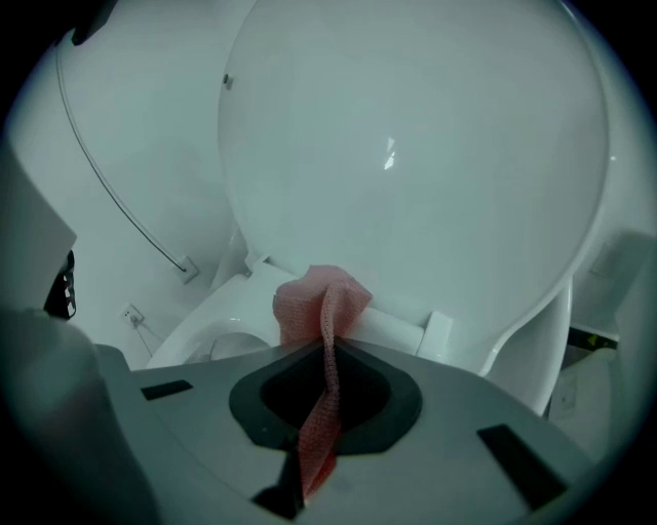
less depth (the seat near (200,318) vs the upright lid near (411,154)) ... upright lid
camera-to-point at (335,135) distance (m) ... 0.096
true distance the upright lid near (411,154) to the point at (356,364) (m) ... 0.118
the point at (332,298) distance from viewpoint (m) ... 0.113
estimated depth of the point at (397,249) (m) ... 0.097
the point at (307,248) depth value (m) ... 0.164
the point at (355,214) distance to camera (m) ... 0.111
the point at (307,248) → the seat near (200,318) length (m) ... 0.210
